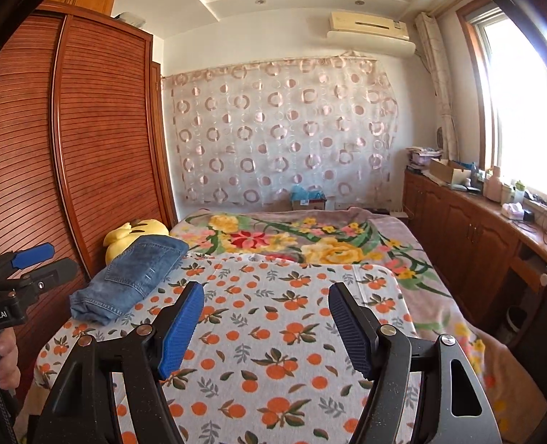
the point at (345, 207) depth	6.9 feet
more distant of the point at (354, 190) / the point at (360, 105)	the point at (354, 190)
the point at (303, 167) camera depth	6.7 feet
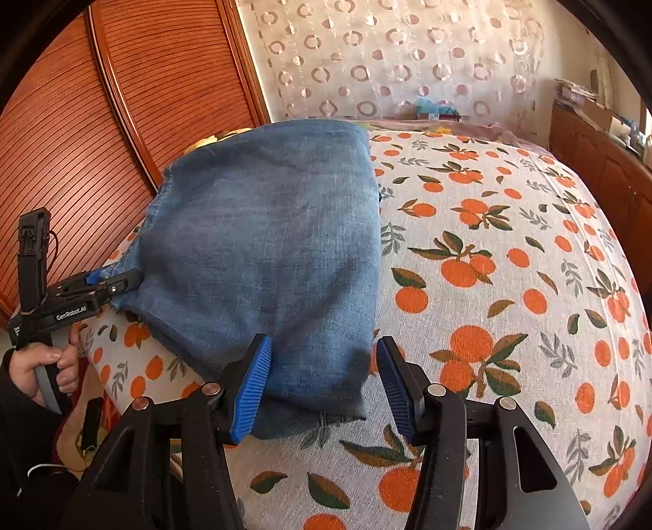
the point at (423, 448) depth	0.3 feet
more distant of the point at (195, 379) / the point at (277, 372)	the point at (195, 379)
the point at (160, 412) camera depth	0.2 feet
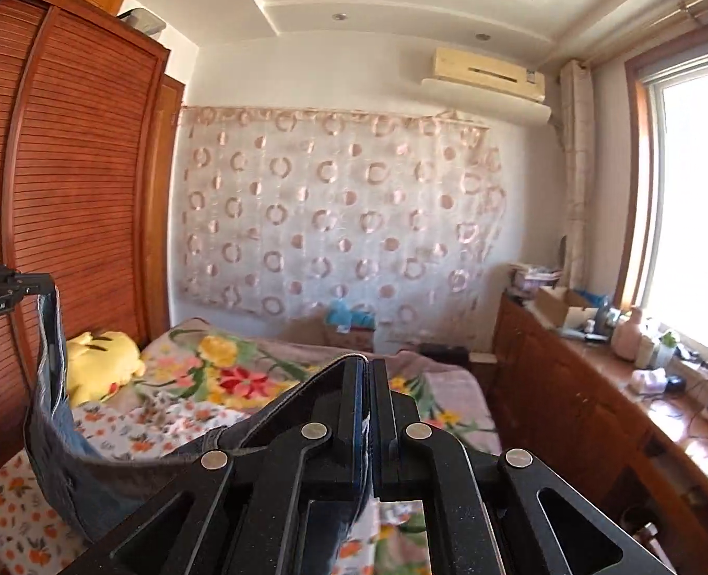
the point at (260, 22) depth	5.4 feet
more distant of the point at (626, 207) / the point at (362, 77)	the point at (362, 77)
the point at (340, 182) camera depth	6.7 feet
